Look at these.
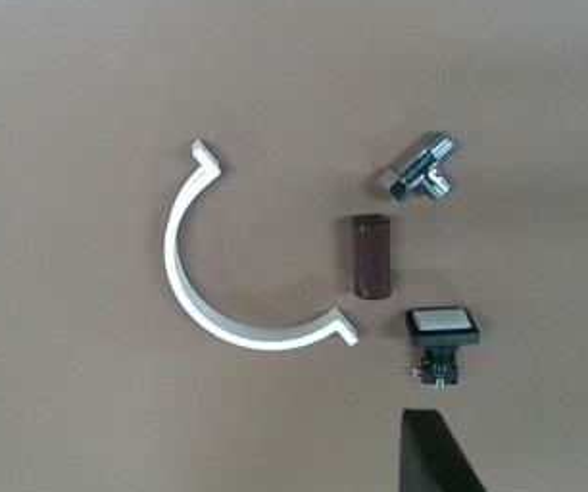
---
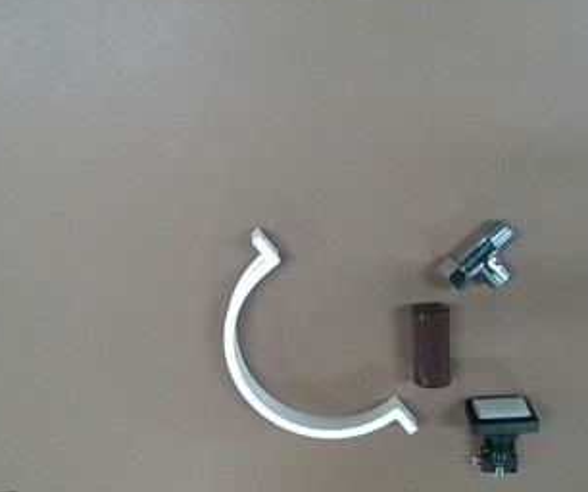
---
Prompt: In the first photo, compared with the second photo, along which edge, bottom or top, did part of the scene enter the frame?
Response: bottom

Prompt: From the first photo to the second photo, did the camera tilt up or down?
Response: up

